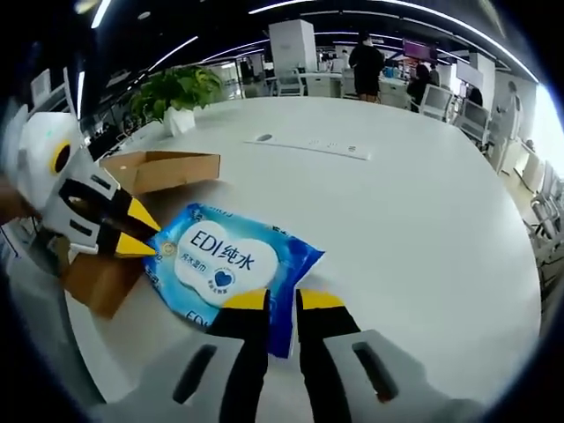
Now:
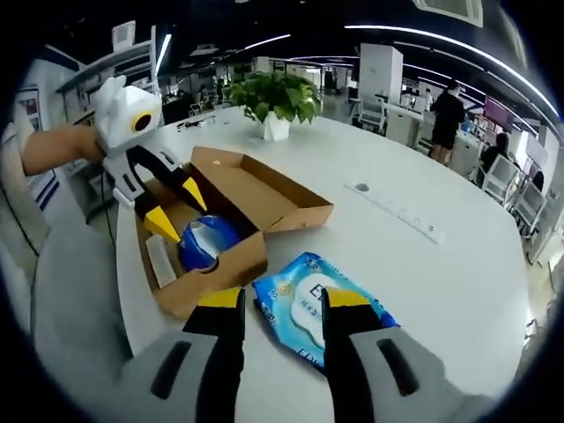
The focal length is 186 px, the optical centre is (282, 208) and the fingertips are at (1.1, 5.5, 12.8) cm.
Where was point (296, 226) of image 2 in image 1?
[175, 183]
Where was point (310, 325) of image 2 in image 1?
[194, 280]
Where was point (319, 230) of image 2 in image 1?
[216, 186]
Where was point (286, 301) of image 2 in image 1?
[171, 261]
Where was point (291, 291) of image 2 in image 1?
[175, 249]
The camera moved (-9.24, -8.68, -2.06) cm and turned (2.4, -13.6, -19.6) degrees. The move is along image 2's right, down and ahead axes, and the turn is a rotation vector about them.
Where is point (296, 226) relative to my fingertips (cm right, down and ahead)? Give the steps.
In image 1: (175, 183)
Lens distortion: too large to triangulate
Estimated depth ≈ 26.6 cm
Right of the camera = (x - centre x) * depth / focal length = (296 - 282) * 26.6 / 186 = 2.0 cm
Down from the camera = (y - centre y) * depth / focal length = (226 - 208) * 26.6 / 186 = 2.6 cm
From the fingertips = (right, down, depth) - fingertips = (2.0, 2.6, 26.6) - (1.1, 5.5, 12.8) = (0.9, -2.9, 13.8) cm
If I closed now, would that point be between the fingertips? no
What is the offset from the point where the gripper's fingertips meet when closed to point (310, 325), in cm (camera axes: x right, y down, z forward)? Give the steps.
In image 1: (194, 280)
Lens distortion: too large to triangulate
Estimated depth ≈ 17.8 cm
Right of the camera ≈ 3.2 cm
Down from the camera ≈ 13.2 cm
From the fingertips = (right, down, depth) - fingertips = (3.2, 13.2, 17.8) - (1.1, 5.5, 12.8) = (2.1, 7.7, 5.0) cm
If I closed now, would that point be between the fingertips? no
